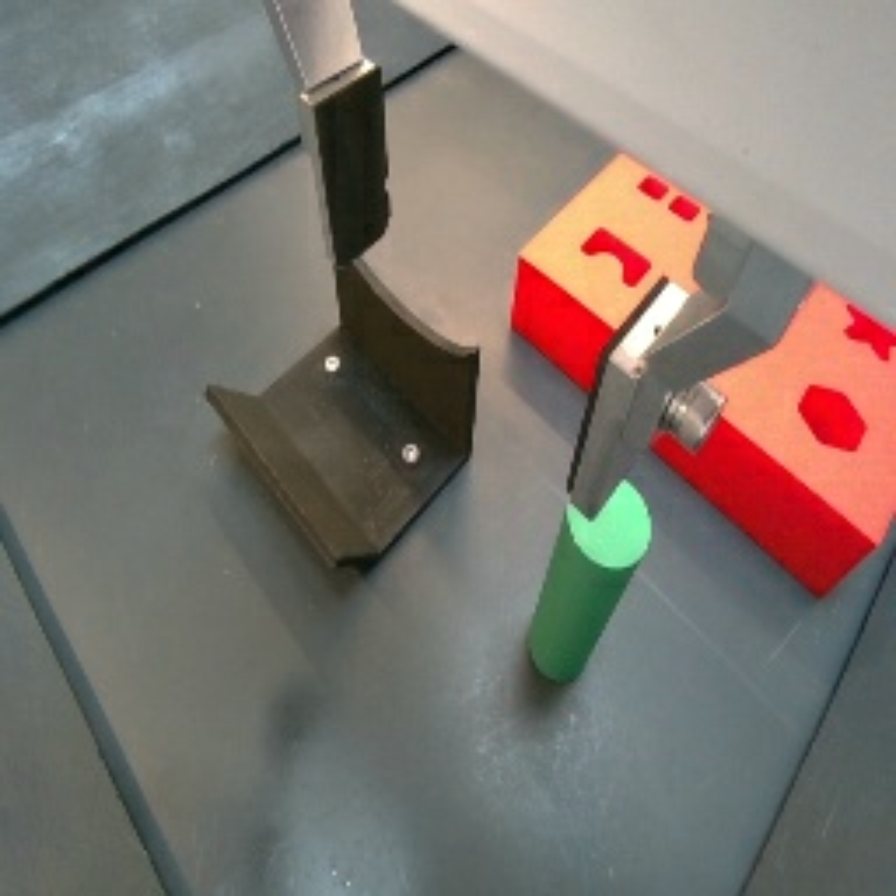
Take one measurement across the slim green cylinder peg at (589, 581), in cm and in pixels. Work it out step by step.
Actual span ~ 2.9 cm
Opposite edges: (551, 569), (620, 592)
Span in the image = sqrt((620 - 551)**2 + (592 - 569)**2) = 73 px
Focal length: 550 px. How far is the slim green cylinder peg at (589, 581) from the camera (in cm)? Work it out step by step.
Depth = focal length * actual span / span in the image = 550 * 2.9 / 73 = 21.8 cm
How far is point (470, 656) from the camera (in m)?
0.289
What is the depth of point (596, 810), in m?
0.258
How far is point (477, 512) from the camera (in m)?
0.328
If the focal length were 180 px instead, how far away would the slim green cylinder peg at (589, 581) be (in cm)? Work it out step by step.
Depth = focal length * actual span / span in the image = 180 * 2.9 / 73 = 7.2 cm
